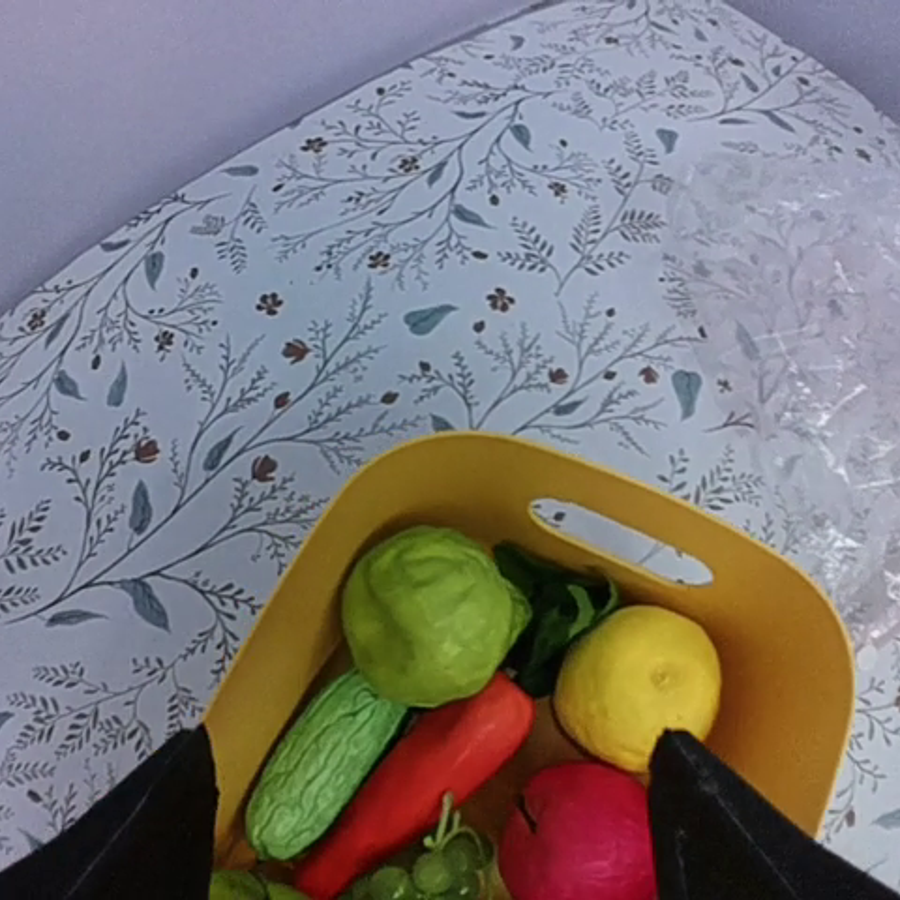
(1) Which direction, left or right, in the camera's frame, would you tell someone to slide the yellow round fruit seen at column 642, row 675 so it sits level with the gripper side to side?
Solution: left
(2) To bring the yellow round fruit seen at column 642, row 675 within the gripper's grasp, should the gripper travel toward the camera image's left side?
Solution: no
